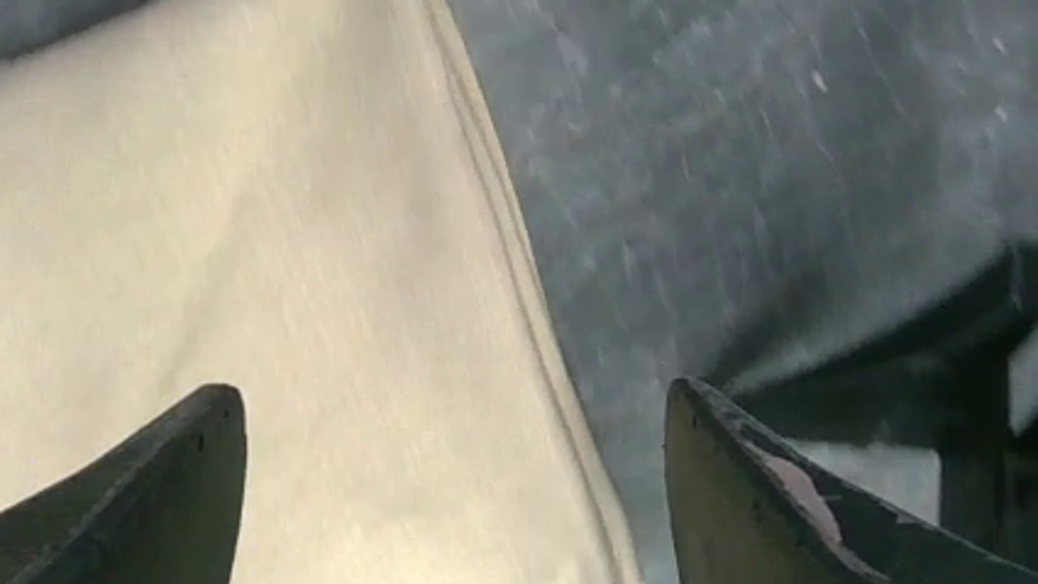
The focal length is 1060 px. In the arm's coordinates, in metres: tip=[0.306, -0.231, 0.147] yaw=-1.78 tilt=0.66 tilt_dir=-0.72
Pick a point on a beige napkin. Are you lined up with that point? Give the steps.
Beige napkin: pixel (191, 206)
Where the gripper would land if it went straight down: (264, 191)
Gap right in the picture ≈ -0.019 m
Gap up in the picture ≈ -0.002 m
Picture right, in the arm's axes = (cos(yaw), sin(yaw)) = (cos(-1.78), sin(-1.78)) = (-0.208, -0.978)
Picture up, in the arm's axes = (-sin(yaw), cos(yaw)) = (0.978, -0.208)
Move = gap right × picture right + gap up × picture up = -0.019 × (-0.208, -0.978) + (-0.002) × (0.978, -0.208) = (0.002, 0.019) m
Target = tip + move = (0.306, -0.231) + (0.002, 0.019) = (0.308, -0.212) m
Length of the move = √(0.002² + 0.019²) = 0.019 m
Lined up (within 0.02 m)? 0.019 < 0.02, so yes
